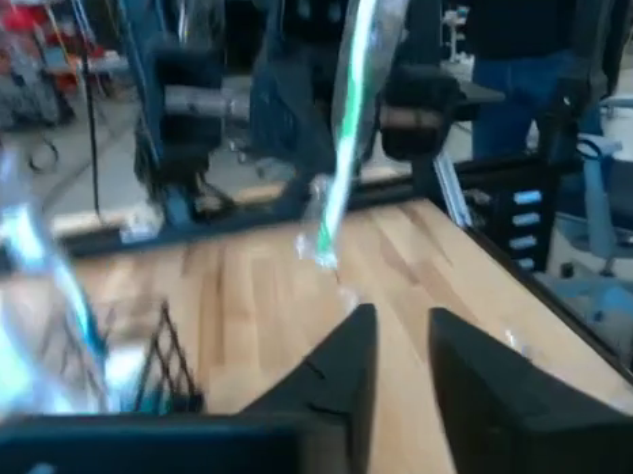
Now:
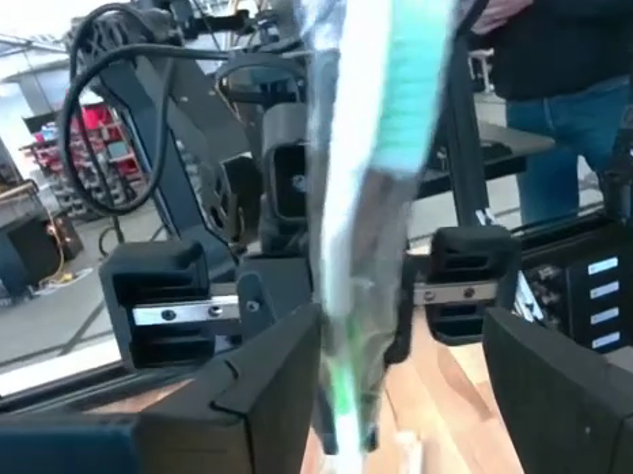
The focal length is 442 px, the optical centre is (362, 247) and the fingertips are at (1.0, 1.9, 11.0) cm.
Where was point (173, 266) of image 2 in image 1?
[204, 58]
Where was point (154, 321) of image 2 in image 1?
[181, 107]
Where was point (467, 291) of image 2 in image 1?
[417, 117]
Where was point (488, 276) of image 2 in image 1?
[433, 108]
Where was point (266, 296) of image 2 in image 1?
[278, 90]
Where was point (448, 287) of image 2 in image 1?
[404, 111]
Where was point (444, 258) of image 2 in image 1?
[403, 88]
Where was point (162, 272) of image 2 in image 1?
[195, 59]
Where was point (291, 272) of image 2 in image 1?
[297, 71]
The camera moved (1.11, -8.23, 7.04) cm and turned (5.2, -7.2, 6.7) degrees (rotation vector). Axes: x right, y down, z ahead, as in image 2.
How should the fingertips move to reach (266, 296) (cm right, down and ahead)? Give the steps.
In image 1: (278, 90)
Lens distortion: small
With the camera's turn undone = (278, 90) rotated by (-5.2, 7.2, -6.7) degrees = (321, 143)
Disparity in y = 143 - 296 = -153 px
Pixels from centre = 143 - 247 = -104 px
Depth = (focal length * move down - pixels from centre * move ahead) / disparity = (442 * (-8.23) - (-104) * 7.04) / (-153) = (-3637.66 - (-732.16)) / (-153) = -2905.5 / (-153) = 19.0 cm
Right of the camera = (x - centre x) * depth / focal length = (266 - 362) * 19.0 / 442 = -4.1 cm
Down from the camera = (y - centre y) * depth / focal length = (296 - 247) * 19.0 / 442 = 2.1 cm
Offset = (right, down, depth) - fingertips = (-4.1, 2.1, 19.0) - (1.0, 1.9, 11.0) = (-5.1, 0.2, 8.0) cm
Between the fingers? no
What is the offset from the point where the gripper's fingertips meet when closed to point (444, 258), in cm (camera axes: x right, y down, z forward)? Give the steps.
In image 1: (403, 88)
Lens distortion: small
With the camera's turn undone = (403, 88) rotated by (-5.2, 7.2, -6.7) degrees = (441, 123)
Disparity in y = 123 - 258 = -135 px
Pixels from centre = 123 - 247 = -124 px
Depth = (focal length * move down - pixels from centre * move ahead) / disparity = (442 * (-8.23) - (-124) * 7.04) / (-135) = (-3637.66 - (-872.96)) / (-135) = -2764.7 / (-135) = 20.5 cm
Right of the camera = (x - centre x) * depth / focal length = (444 - 362) * 20.5 / 442 = 3.8 cm
Down from the camera = (y - centre y) * depth / focal length = (258 - 247) * 20.5 / 442 = 0.5 cm
Offset = (right, down, depth) - fingertips = (3.8, 0.5, 20.5) - (1.0, 1.9, 11.0) = (2.8, -1.4, 9.5) cm
Between the fingers? no
